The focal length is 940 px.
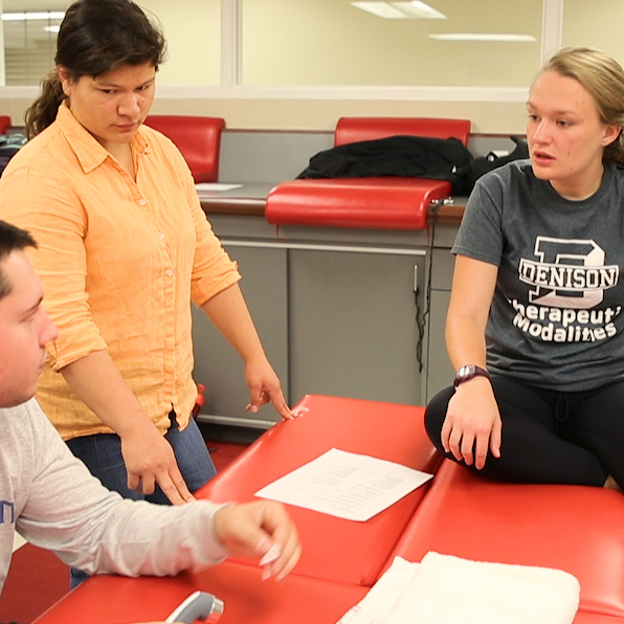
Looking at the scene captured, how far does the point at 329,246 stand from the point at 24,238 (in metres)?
2.11

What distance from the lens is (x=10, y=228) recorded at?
111 cm

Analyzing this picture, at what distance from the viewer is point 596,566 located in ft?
4.37

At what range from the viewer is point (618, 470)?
5.45ft

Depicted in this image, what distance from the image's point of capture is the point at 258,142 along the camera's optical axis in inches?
159

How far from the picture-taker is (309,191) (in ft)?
10.3

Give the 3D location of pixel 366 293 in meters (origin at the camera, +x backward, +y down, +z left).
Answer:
(-3.19, -0.06, -0.19)

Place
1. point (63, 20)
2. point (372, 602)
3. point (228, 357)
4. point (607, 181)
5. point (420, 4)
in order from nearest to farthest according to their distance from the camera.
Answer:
point (372, 602)
point (63, 20)
point (607, 181)
point (228, 357)
point (420, 4)

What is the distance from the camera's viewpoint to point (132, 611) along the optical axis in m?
1.17

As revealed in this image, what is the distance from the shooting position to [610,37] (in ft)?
12.6

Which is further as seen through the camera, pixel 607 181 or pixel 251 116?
pixel 251 116

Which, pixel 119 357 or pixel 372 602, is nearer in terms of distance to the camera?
pixel 372 602

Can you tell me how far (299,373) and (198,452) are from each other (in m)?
1.48

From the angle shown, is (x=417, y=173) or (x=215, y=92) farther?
(x=215, y=92)

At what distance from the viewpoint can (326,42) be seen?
429cm

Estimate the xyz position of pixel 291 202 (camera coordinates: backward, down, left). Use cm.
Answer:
(-313, -36, 7)

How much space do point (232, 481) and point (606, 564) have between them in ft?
2.04

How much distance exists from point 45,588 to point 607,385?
1465 mm

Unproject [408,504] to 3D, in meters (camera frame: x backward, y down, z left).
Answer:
(-1.57, 0.32, -0.16)

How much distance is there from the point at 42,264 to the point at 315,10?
305cm

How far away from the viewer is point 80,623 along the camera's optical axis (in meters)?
1.14

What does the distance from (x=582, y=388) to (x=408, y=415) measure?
1.19ft

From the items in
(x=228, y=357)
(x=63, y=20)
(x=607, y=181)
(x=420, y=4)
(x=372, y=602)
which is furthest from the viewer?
(x=420, y=4)
